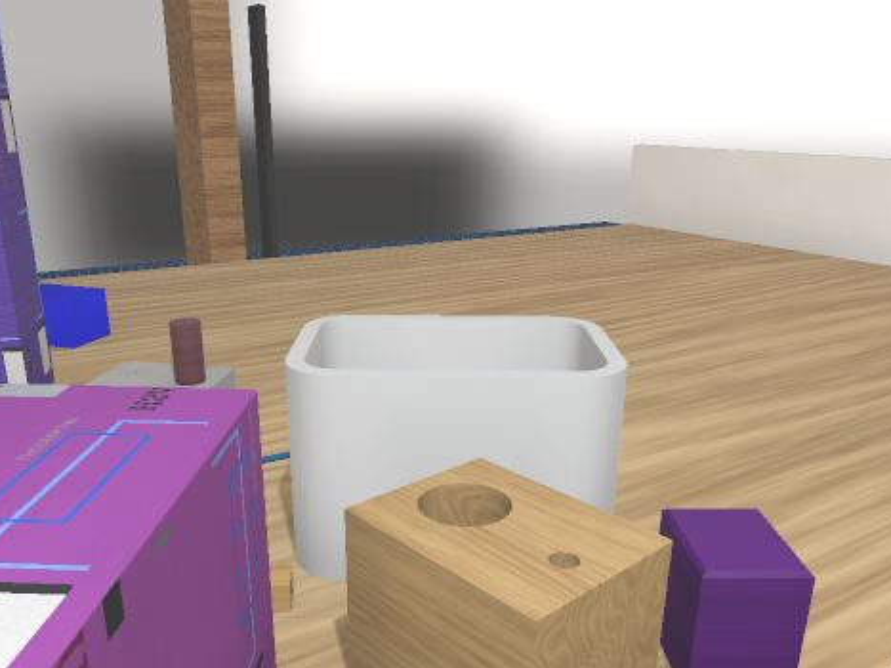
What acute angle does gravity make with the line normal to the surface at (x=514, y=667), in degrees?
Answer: 90°
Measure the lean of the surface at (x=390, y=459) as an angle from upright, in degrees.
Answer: 0°
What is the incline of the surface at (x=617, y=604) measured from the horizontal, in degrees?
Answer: 90°
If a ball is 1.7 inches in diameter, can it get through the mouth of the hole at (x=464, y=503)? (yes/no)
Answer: no
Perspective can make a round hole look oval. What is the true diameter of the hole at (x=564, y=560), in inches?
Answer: 0.3 inches
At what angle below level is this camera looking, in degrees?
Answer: 15°
